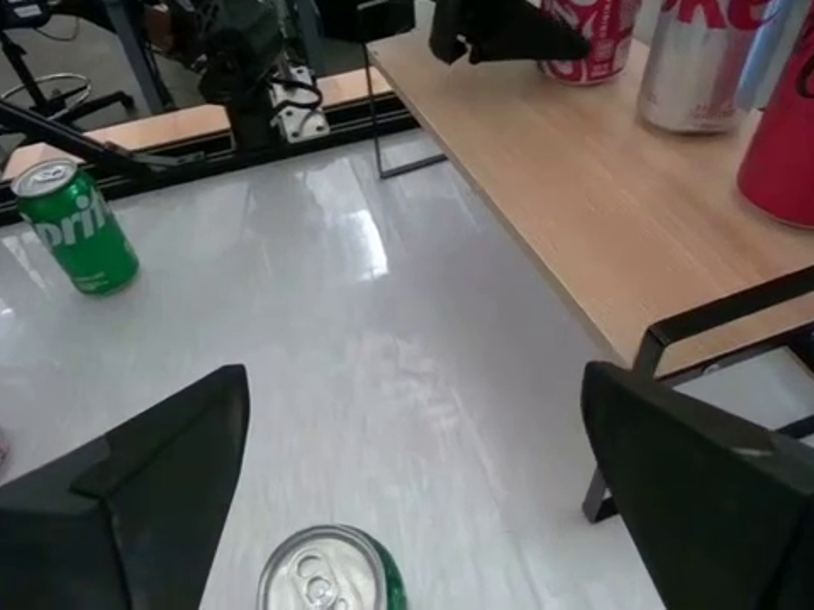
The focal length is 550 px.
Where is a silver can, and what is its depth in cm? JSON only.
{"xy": [331, 570], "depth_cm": 22.6}
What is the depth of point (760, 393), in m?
0.39
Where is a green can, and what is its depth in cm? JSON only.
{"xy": [68, 214], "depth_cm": 47.4}
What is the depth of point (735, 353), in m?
0.24
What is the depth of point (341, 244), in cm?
55.5
